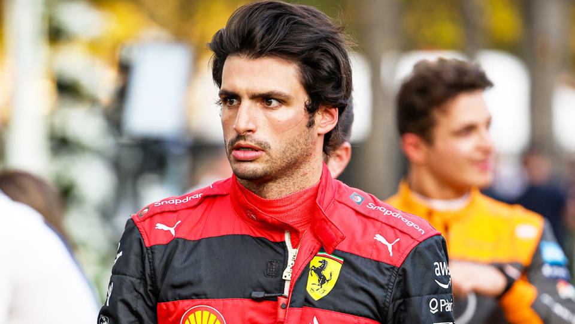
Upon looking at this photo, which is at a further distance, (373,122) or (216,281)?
(373,122)

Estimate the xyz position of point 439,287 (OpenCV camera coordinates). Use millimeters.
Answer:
(541, 445, 6094)

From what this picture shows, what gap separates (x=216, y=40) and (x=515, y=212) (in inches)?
134

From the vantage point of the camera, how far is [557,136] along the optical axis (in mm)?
40594

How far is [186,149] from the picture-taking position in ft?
96.1

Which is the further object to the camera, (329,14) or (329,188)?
(329,14)

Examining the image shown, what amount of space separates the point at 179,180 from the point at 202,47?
25.0 meters

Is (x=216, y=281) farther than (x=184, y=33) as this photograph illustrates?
No

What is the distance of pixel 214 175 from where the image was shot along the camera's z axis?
66.4ft

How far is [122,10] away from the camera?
34.1m

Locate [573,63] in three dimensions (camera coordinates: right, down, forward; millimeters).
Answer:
(10243, -3507, 61500)

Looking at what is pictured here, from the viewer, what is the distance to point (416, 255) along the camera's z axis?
6109 millimetres

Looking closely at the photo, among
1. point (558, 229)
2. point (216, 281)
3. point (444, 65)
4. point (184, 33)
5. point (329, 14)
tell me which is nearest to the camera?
point (216, 281)

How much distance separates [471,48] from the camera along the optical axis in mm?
36375

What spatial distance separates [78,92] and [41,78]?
3.50 ft

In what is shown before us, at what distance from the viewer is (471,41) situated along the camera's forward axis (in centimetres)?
3622

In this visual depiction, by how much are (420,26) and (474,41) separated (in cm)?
1379

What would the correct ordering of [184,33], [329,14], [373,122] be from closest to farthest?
1. [329,14]
2. [373,122]
3. [184,33]

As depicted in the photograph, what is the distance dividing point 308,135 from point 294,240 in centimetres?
41

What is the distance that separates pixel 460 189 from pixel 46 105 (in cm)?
1140

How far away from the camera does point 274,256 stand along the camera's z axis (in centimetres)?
619

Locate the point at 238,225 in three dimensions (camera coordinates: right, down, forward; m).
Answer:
(-0.18, 0.24, 6.35)

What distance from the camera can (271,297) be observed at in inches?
238
